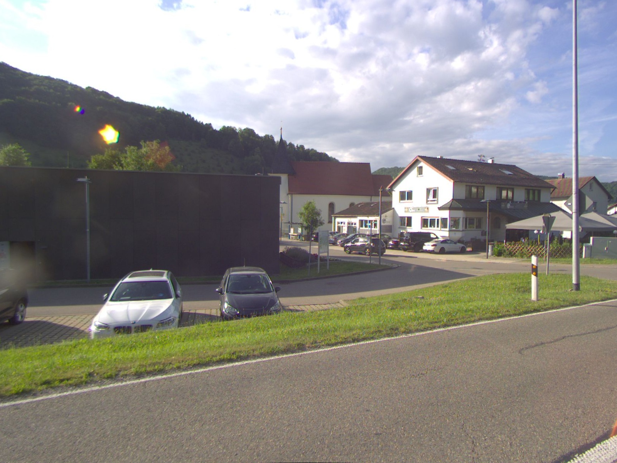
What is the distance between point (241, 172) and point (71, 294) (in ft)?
34.4

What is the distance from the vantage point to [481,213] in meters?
41.8

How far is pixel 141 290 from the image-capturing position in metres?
11.4

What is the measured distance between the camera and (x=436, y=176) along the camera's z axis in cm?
4132

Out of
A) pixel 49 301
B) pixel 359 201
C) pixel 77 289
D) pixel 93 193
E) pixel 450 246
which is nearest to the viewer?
pixel 49 301

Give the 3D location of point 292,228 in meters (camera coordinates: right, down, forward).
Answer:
(-2.96, -0.59, 71.36)

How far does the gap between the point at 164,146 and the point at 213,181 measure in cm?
4224

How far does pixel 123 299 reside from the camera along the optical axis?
30.6 ft

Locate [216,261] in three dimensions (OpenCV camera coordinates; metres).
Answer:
(-5.34, 1.66, 22.09)

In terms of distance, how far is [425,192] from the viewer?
43004mm

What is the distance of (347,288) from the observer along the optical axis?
16.9 m

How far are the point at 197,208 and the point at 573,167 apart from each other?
17.6 metres

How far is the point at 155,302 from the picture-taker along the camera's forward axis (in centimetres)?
934

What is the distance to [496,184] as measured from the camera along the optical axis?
42.7m

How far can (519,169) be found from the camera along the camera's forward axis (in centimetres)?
4888

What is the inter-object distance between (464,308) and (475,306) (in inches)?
13.9

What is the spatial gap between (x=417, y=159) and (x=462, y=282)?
3109 cm

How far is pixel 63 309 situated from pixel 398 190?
40683mm

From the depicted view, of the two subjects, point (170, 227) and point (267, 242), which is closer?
point (170, 227)

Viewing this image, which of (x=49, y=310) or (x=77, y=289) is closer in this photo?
(x=49, y=310)

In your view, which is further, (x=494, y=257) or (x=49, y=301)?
(x=494, y=257)

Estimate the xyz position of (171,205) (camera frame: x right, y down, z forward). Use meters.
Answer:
(-7.67, -1.42, 21.29)

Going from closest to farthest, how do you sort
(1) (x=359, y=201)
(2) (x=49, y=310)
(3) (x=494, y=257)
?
(2) (x=49, y=310), (3) (x=494, y=257), (1) (x=359, y=201)
